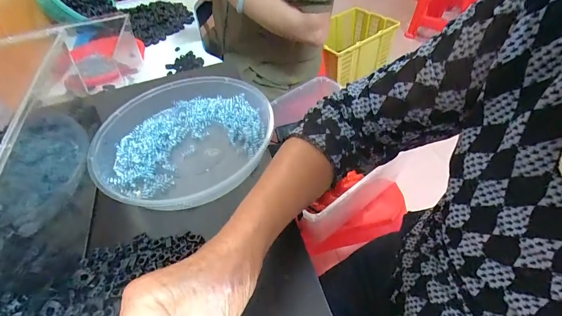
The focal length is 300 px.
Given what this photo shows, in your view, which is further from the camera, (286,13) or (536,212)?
(286,13)

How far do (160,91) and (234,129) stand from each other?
145mm

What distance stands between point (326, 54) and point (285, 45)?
79.0 cm

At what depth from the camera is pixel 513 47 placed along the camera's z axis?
19.7 centimetres

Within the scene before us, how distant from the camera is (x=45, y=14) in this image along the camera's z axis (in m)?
0.96

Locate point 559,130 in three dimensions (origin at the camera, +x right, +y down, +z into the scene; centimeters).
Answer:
(17.5, -1.7, 18.9)

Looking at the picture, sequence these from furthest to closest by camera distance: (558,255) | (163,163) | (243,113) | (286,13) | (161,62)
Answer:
(161,62) > (286,13) > (243,113) > (163,163) > (558,255)

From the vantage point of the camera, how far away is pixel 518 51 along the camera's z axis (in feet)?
0.65

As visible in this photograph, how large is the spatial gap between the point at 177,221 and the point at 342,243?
389mm

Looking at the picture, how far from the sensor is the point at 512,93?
0.696 feet

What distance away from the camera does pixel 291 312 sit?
0.26 meters

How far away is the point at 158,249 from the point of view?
0.31m

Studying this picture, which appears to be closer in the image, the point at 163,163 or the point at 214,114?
the point at 163,163

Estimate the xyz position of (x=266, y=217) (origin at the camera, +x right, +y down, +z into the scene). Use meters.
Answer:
(-0.011, 0.045, 0.229)

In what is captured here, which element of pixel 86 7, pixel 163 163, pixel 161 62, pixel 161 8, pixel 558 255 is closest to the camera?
pixel 558 255

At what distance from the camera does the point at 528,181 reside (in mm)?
205

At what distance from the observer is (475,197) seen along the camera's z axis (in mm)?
241

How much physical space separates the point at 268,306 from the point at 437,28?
2543 mm

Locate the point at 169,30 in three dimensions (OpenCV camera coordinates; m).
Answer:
(-0.355, -0.407, 0.955)

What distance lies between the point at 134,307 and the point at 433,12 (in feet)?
8.07

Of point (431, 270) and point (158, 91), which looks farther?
point (158, 91)

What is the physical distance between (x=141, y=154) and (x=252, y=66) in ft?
1.77

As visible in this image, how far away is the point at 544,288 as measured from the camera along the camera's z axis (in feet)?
0.65
